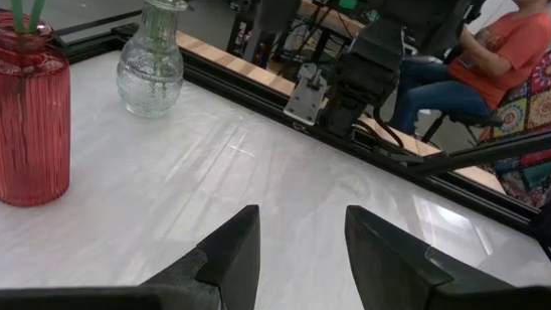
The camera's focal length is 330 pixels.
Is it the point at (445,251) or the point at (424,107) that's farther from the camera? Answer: Measured from the camera, the farther of the point at (445,251) and the point at (424,107) is the point at (424,107).
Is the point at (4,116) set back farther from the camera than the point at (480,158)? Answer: No.
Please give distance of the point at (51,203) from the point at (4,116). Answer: The distance of the point at (51,203) from the point at (4,116) is about 3.3 inches.
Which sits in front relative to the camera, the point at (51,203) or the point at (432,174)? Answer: Of the point at (432,174) and the point at (51,203), the one nearer the lens is the point at (51,203).
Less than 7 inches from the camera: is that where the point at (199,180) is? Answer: No.
